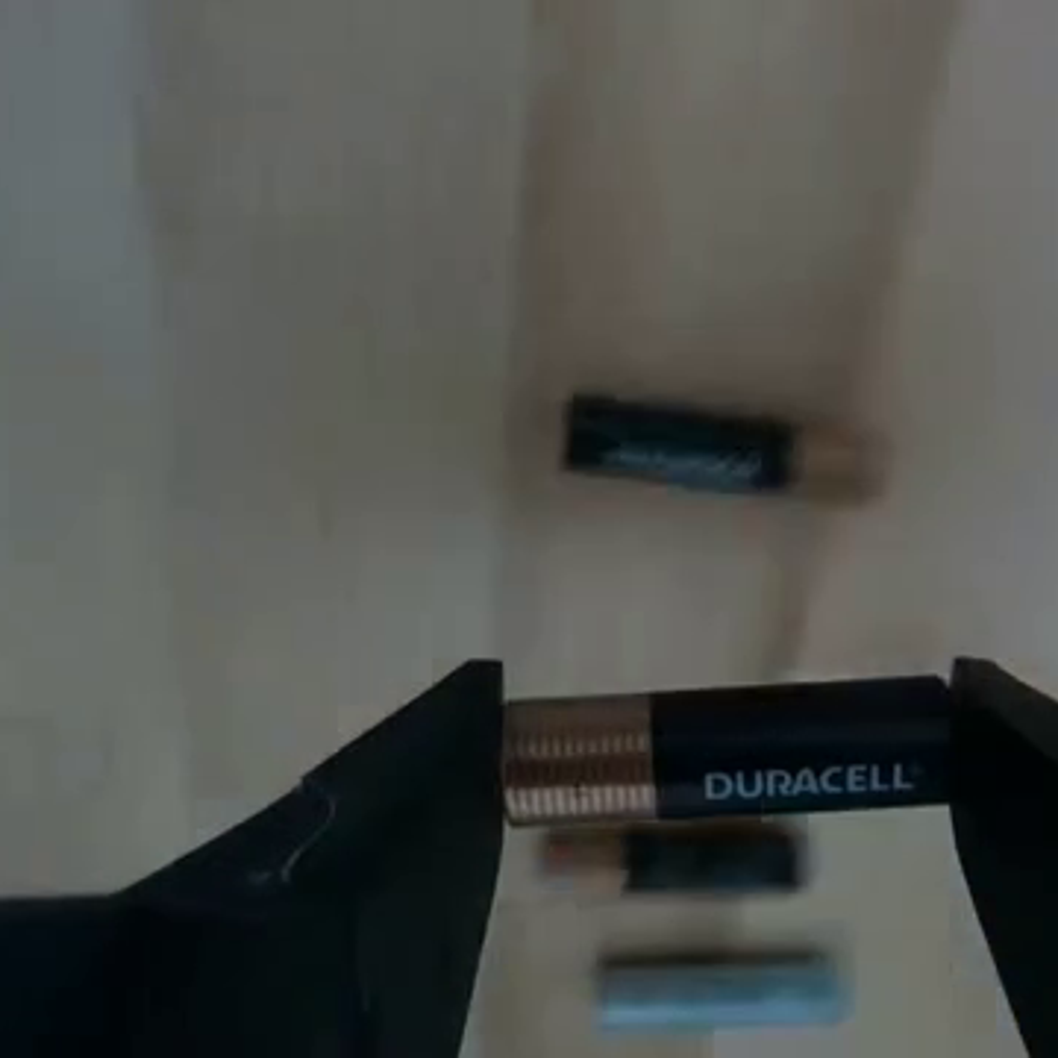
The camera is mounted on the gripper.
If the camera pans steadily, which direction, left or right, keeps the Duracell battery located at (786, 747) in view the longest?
right
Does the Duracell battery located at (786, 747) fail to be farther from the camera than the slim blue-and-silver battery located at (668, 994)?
yes
